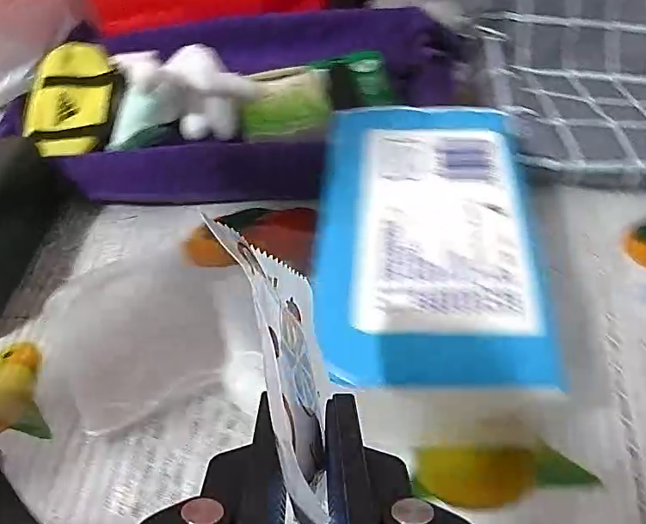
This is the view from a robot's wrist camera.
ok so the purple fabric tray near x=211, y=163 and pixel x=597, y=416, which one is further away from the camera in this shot the purple fabric tray near x=211, y=163
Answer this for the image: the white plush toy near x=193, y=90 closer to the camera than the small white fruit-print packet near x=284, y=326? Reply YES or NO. NO
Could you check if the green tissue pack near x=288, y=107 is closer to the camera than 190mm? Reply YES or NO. NO
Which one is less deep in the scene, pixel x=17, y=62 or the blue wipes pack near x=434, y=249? the blue wipes pack near x=434, y=249
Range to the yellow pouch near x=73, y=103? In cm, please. about 36.3cm
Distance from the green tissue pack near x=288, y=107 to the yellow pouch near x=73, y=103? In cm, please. about 17.3cm
